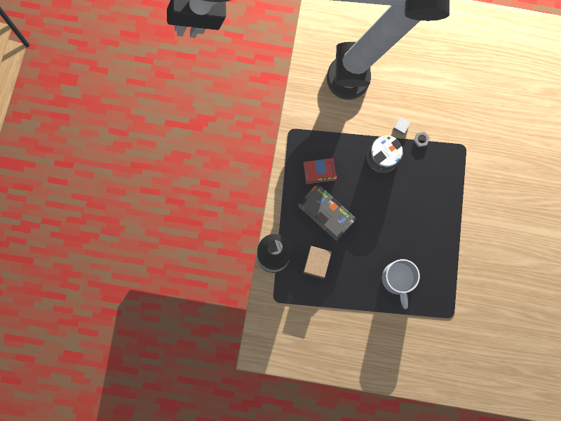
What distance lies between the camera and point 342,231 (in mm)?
2678

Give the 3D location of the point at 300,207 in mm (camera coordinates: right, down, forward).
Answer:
(47, -7, 2736)

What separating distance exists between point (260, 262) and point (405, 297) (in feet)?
1.146

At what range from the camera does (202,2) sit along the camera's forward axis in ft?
7.391

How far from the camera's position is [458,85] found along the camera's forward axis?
279.8cm

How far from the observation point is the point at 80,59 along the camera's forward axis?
3.485 meters

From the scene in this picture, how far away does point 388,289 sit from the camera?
271.6 centimetres

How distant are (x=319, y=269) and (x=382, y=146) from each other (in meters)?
0.319

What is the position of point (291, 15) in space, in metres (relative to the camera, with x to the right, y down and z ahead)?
(0.033, -0.591, 3.513)

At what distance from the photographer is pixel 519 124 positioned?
2.791 meters

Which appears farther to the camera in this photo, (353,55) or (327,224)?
(327,224)

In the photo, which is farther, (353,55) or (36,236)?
(36,236)

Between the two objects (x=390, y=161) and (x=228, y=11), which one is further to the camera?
(x=228, y=11)

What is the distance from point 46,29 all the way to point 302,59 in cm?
104.4

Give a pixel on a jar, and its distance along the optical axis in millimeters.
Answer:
(384,154), 2678 millimeters

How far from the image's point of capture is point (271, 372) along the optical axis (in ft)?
8.907

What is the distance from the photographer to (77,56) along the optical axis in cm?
348.6

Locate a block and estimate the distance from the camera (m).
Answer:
(401,126), 2.755 m

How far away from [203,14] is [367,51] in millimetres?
360
